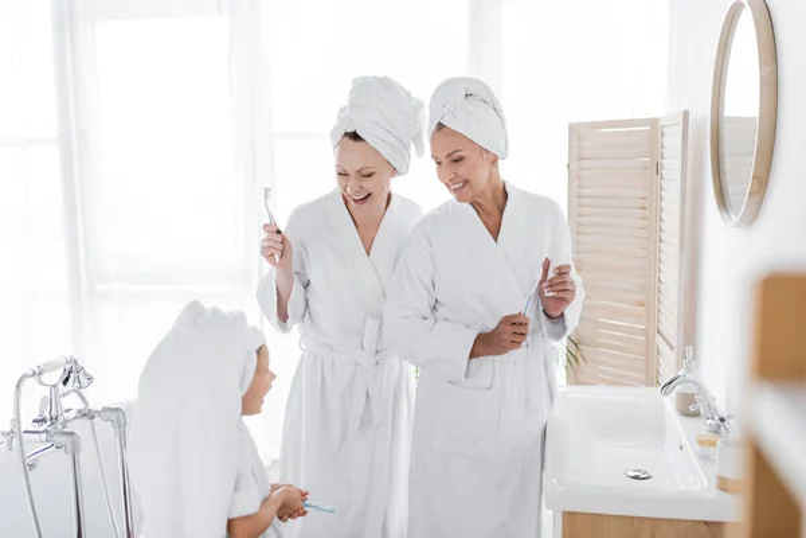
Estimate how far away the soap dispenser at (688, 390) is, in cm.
191.0
